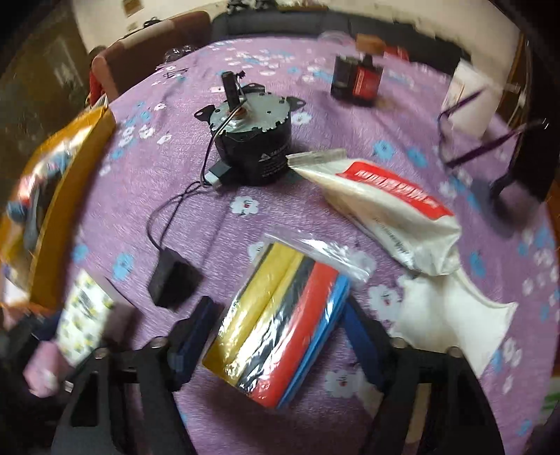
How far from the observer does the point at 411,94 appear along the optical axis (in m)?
0.24

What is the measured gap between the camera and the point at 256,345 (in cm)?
9.5

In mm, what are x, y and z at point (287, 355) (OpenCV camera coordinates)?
(5, 54, 92)

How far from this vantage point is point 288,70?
27.7cm

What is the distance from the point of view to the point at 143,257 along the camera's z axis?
0.474 ft

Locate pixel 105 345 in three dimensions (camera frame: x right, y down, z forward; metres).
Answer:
(-0.112, 0.068, 0.095)

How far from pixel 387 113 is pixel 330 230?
193 mm

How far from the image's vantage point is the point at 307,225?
0.15 meters

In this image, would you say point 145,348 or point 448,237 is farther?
point 448,237

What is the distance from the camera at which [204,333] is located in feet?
0.32

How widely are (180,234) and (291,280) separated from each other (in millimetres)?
94

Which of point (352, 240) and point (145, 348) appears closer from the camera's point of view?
point (145, 348)

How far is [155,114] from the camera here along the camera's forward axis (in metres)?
0.24

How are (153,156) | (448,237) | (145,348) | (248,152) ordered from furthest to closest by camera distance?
(153,156) → (248,152) → (448,237) → (145,348)

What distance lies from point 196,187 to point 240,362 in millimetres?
139

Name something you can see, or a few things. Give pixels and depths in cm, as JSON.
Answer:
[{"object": "white cloth", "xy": [452, 315], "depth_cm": 9.6}, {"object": "white-and-red pouch", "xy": [396, 207], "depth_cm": 10.7}]

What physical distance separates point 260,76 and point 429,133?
26.3 centimetres

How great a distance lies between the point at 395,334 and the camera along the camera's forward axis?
0.334 feet
